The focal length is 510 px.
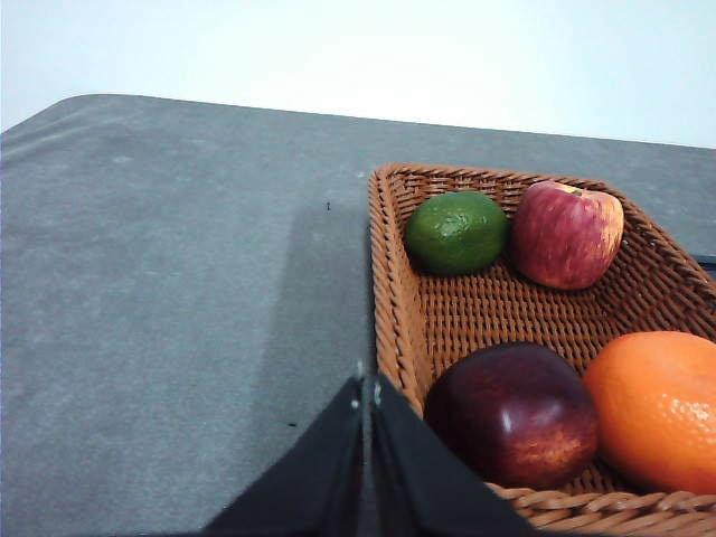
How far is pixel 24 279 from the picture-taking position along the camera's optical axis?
1.102 feet

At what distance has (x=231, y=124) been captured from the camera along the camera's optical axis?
0.640 m

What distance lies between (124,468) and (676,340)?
0.255 meters

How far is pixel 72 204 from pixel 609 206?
41.5cm

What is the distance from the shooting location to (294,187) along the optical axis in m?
0.499

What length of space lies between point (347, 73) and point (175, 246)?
0.400 m

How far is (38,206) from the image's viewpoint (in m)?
0.419

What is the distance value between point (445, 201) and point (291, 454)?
27.4 cm

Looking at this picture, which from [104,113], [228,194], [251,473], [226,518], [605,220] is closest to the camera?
[226,518]

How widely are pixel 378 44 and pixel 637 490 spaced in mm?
594

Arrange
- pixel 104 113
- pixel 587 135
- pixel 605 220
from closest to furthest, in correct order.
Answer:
pixel 605 220 → pixel 104 113 → pixel 587 135

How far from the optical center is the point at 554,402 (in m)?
0.194

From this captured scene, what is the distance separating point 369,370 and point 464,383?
99mm

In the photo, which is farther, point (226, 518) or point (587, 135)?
point (587, 135)

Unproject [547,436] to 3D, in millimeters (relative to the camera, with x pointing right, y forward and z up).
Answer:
(65, 189, -63)

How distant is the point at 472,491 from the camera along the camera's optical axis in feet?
0.254

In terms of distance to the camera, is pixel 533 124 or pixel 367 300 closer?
pixel 367 300

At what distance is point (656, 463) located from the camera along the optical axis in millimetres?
203

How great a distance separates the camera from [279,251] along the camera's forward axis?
39.7 cm

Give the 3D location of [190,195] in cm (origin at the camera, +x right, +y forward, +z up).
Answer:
(-16.5, 46.3, 6.6)

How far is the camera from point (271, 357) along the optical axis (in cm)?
29.8

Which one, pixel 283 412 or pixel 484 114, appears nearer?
pixel 283 412

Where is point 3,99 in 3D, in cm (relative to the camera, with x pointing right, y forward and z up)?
(-50.4, 69.4, 23.1)
